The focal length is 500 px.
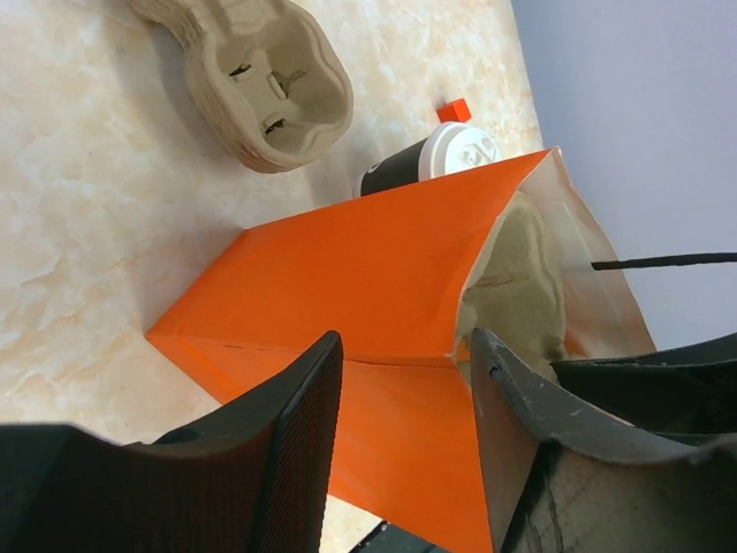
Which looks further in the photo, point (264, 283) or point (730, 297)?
point (730, 297)

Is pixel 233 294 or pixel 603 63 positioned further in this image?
pixel 603 63

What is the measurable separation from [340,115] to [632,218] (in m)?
0.551

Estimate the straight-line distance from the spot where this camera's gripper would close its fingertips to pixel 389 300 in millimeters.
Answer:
41

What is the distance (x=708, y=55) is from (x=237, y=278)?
648mm

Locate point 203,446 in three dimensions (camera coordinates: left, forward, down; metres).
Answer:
(0.021, 0.067, 0.022)

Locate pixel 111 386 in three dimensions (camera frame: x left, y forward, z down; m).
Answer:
(0.165, 0.332, 0.071)

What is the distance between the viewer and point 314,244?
0.271 meters

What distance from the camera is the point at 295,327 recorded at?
0.720ft

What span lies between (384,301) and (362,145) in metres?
0.328

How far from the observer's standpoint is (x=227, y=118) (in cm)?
32.5

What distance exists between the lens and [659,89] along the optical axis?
64.6 cm

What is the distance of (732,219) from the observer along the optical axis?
24.96 inches

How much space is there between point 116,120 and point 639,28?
0.652 metres

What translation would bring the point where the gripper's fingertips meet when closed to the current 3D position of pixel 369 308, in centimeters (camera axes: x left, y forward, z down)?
(1.1, 4.5, -0.7)

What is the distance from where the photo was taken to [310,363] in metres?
0.115

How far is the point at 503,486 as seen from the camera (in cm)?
9.2

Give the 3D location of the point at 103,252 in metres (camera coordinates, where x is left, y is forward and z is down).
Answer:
(0.171, 0.334, -0.015)

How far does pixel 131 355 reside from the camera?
1.121ft

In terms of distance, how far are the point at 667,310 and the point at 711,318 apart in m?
0.061

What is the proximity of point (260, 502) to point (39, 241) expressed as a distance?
310 mm

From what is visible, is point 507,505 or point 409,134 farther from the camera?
point 409,134

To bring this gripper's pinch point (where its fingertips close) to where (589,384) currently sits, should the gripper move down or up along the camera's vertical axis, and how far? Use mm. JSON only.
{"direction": "down", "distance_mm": 34}

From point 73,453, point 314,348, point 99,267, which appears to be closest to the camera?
point 73,453

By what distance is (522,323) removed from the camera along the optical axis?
0.237 m

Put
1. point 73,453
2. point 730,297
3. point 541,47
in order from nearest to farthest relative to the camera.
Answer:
point 73,453 < point 730,297 < point 541,47

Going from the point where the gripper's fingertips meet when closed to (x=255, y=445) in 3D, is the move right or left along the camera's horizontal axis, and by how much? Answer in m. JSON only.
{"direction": "left", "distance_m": 0.027}
